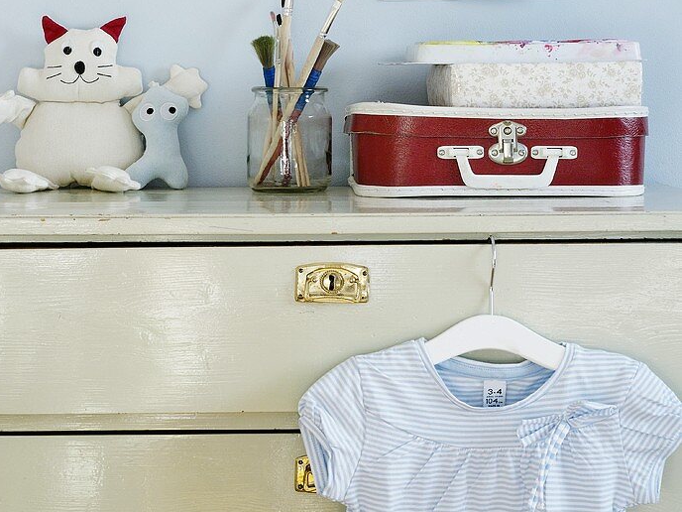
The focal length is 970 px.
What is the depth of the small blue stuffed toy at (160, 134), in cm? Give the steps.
Edge pixels: (171, 67), (148, 184)
True size across the line of sight ≈ 18.1 cm
Size in pixels = sqrt((171 - 148)^2 + (184 - 67)^2) = 119 px
Depth = focal length * true size / size in pixels = 970 * 18.1 / 119 = 147.5 cm
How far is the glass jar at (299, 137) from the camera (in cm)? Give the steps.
Edge pixels: (289, 88), (289, 192)
True size across the line of sight ≈ 14.8 cm
Size in pixels = 192 - 88 = 104 px
Depth = focal length * true size / size in pixels = 970 * 14.8 / 104 = 138.0 cm
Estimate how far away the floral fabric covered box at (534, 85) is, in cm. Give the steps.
Edge pixels: (426, 88), (643, 84)
True size across the line of sight ≈ 29.5 cm
Size in pixels = sqrt((643 - 426)^2 + (88 - 84)^2) = 217 px
Depth = focal length * true size / size in pixels = 970 * 29.5 / 217 = 131.9 cm
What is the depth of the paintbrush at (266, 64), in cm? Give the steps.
Edge pixels: (266, 35), (266, 88)
True size across the line of sight ≈ 7.7 cm
Size in pixels = 88 - 35 = 53 px
Depth = focal length * true size / size in pixels = 970 * 7.7 / 53 = 140.9 cm
